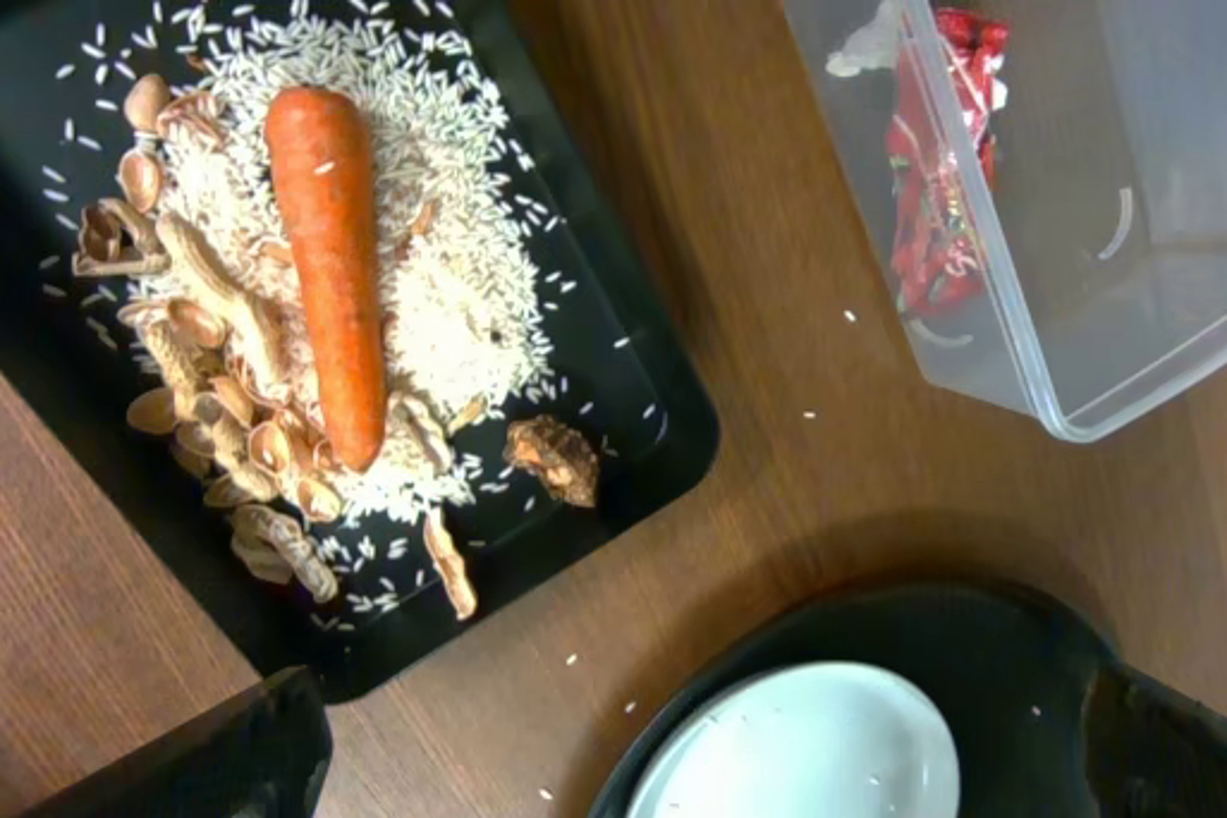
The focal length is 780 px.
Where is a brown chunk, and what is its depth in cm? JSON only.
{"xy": [551, 450], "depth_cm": 30.7}
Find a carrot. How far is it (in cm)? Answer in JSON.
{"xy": [316, 130], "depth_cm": 24.9}
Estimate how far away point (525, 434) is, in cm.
30.7
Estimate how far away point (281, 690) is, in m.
0.086
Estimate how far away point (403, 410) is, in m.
0.293
